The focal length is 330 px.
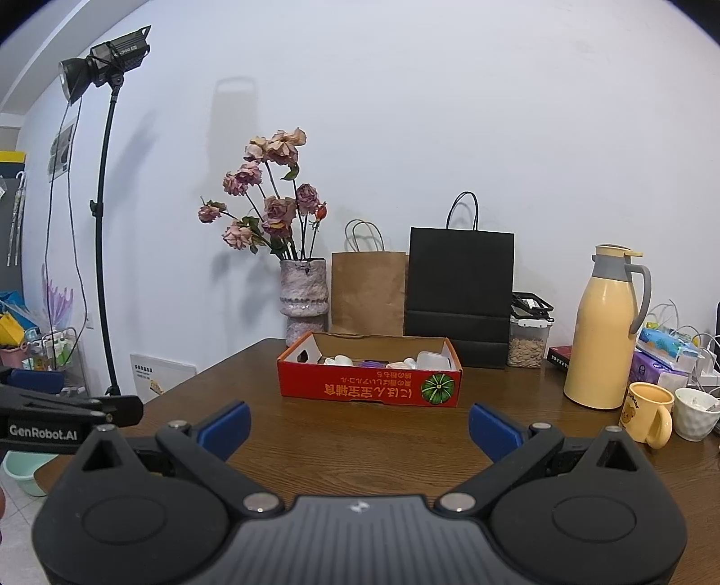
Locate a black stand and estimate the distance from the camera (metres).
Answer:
(99, 216), 0.730 metres

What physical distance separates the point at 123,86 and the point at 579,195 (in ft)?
6.494

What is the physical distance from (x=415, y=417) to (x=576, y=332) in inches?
14.67

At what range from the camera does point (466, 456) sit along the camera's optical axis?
0.426m

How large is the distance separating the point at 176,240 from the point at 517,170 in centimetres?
115.4

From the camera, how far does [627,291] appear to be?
481 millimetres

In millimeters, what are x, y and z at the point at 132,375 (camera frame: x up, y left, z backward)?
(-234, 1074, -1298)

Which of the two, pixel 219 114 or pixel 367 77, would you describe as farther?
pixel 219 114

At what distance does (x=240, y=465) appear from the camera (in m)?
0.395

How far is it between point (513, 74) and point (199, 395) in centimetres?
115.7

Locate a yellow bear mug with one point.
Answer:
[647, 413]

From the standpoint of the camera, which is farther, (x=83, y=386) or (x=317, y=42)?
(x=83, y=386)

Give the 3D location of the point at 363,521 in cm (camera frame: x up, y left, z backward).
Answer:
(-3.4, 0.0, -5.1)

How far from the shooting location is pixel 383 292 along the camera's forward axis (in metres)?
0.861

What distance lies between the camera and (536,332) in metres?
0.748

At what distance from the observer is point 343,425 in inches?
20.41

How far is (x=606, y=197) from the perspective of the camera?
27.94 inches

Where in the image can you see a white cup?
(695, 413)

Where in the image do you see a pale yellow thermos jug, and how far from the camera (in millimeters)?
(600, 326), 510 millimeters

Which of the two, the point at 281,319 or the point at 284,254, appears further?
the point at 281,319

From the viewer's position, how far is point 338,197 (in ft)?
2.973
